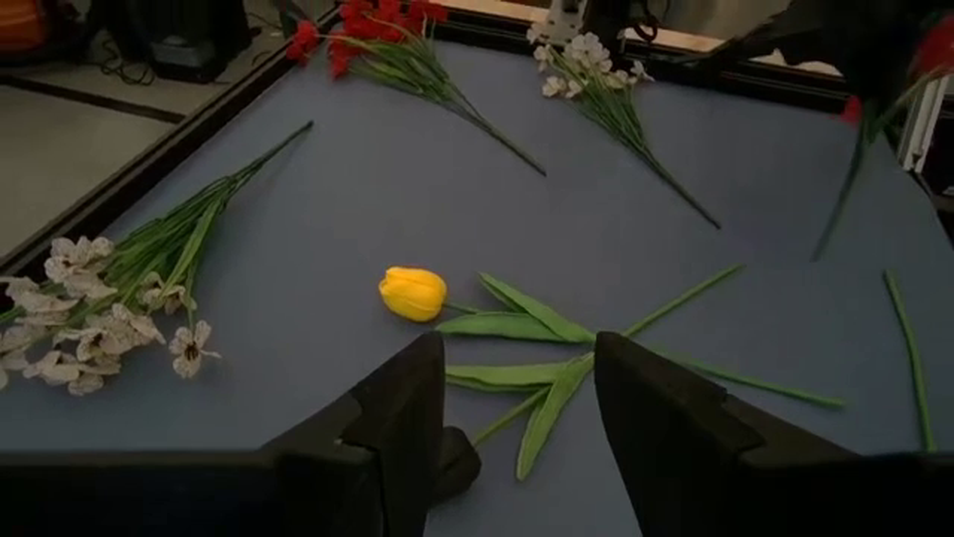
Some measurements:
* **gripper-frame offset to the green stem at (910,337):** Right by 12.6 inches, then down by 4.6 inches, then forward by 9.2 inches
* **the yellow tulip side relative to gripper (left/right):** Left
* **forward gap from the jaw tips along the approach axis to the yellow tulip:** 8.2 inches
